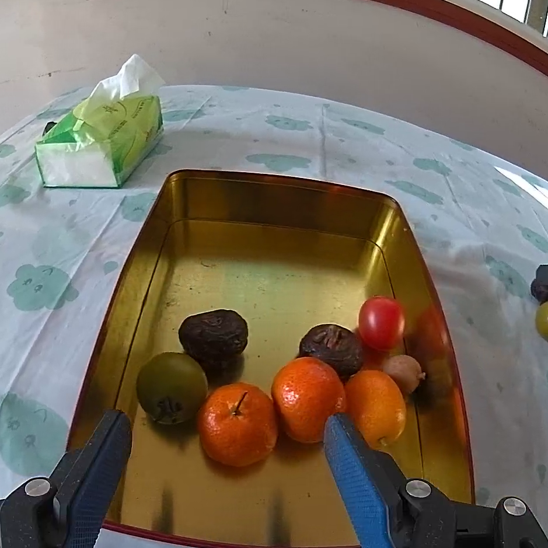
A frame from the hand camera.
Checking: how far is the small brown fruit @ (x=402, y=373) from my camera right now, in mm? I'd estimate 183 mm.
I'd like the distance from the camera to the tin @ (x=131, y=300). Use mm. The camera is 201 mm from the tin @ (x=131, y=300).
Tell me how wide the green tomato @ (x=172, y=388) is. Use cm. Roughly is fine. About 4 cm, judging by the image.
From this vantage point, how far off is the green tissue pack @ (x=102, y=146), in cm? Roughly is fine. Somewhere near 29 cm.
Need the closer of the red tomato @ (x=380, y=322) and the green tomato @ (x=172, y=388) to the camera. The green tomato, it seems.
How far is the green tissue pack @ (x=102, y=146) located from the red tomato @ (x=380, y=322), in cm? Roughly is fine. ~27 cm
